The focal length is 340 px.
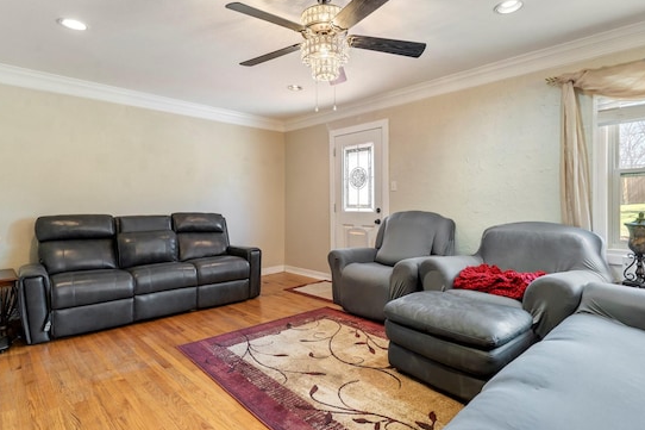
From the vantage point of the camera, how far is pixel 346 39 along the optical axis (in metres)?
2.05

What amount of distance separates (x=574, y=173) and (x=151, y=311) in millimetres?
4009

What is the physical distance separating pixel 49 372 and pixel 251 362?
135 centimetres

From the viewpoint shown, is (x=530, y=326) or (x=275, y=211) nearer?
(x=530, y=326)

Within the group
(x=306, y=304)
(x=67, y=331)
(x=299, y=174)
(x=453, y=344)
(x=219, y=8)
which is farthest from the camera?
(x=299, y=174)

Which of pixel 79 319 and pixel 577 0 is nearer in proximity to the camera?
pixel 577 0

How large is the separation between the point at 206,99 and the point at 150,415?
11.8 ft

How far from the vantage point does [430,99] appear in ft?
12.5

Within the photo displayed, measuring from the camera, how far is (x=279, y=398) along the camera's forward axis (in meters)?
2.02

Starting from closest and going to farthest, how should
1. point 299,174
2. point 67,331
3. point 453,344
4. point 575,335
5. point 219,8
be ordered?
point 575,335
point 453,344
point 219,8
point 67,331
point 299,174

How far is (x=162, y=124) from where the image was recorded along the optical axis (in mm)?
4381

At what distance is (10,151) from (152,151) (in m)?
1.33

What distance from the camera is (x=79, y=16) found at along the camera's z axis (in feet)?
7.81

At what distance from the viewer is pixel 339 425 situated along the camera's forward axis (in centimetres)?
177

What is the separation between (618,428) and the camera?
3.14 ft

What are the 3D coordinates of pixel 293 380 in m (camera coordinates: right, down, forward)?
(-0.19, 1.06, 2.22)

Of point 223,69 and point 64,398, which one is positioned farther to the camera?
point 223,69

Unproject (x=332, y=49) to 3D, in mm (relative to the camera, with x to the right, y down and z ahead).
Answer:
(60, -975, 1995)

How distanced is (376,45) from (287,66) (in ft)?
4.66

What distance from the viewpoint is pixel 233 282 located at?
3941 mm

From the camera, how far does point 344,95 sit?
13.8 ft

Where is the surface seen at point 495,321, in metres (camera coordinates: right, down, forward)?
(0.94, 0.57, 1.86)

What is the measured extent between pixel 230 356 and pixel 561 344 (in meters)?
2.08
